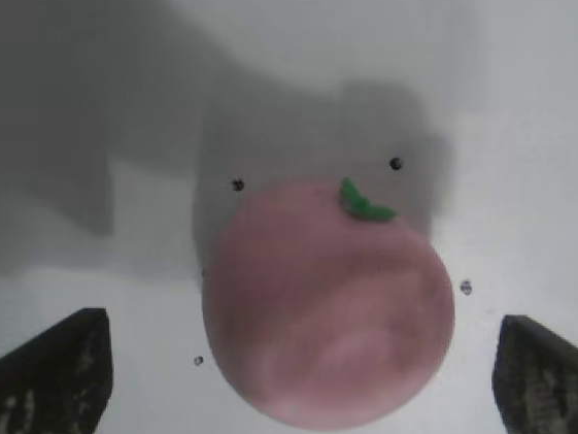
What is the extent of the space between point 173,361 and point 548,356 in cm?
11.8

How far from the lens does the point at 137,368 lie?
17.9cm

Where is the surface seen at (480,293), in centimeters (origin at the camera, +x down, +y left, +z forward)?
(2.4, -6.1, 16.7)

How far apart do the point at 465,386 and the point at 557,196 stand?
0.070 metres

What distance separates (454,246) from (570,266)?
38mm

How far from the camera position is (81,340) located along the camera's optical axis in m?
0.106

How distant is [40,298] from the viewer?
16.8 centimetres

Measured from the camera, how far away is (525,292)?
0.551 ft

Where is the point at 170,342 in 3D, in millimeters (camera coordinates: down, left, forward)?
(41, 38, 173)

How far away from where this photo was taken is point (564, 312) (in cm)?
17.0

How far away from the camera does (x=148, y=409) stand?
0.606 ft

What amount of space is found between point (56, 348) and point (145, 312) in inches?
2.84

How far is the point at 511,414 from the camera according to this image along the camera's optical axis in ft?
0.372

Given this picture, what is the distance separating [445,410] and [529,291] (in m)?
0.051

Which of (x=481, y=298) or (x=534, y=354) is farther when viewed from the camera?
(x=481, y=298)

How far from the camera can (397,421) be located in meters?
0.185

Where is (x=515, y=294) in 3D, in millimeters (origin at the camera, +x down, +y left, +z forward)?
(25, -72, 168)

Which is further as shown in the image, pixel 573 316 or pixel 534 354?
pixel 573 316

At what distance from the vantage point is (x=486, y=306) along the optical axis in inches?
6.64
